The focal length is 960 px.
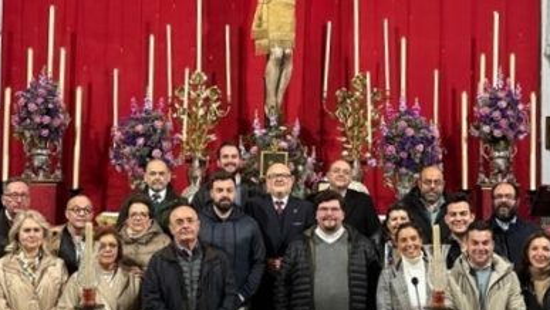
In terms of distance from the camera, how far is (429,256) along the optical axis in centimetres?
484

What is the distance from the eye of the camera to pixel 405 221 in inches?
203

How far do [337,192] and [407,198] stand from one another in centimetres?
75

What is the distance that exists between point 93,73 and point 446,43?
3.31 m

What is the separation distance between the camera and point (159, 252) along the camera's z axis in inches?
190

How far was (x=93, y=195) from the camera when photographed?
28.5 ft

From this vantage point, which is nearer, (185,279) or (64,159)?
(185,279)

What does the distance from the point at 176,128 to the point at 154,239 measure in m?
2.75

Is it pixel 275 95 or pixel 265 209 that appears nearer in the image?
pixel 265 209

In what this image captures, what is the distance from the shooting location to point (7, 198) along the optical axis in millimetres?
5703

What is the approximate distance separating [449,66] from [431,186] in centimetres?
360

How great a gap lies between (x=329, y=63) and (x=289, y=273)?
13.9ft

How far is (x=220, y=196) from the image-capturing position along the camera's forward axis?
16.9 feet

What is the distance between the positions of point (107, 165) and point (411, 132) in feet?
10.1

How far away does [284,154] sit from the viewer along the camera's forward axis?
701 centimetres

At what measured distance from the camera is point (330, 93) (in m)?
8.87

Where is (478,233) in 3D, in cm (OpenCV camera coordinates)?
(102, 39, 476)

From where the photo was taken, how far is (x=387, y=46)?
889 centimetres

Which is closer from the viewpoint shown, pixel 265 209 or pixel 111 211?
pixel 265 209

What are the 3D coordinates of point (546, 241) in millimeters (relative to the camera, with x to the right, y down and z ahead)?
(1388, 440, 4863)

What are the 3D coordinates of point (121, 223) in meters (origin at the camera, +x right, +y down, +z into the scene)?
(-0.85, 0.38, 5.32)
